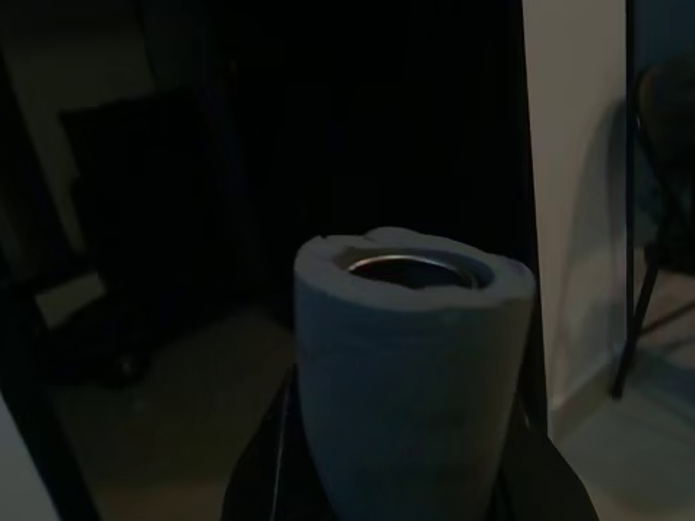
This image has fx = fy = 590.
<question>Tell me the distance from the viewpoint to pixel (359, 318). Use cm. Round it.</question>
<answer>6 cm</answer>
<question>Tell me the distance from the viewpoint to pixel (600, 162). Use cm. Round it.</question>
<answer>105 cm</answer>
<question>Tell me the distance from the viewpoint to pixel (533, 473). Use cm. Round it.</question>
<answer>7 cm</answer>
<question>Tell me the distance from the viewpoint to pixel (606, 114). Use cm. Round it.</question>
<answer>103 cm</answer>
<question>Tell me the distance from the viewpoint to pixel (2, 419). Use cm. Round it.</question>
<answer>52 cm</answer>
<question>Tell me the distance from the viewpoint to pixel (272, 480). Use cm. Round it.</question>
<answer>7 cm</answer>
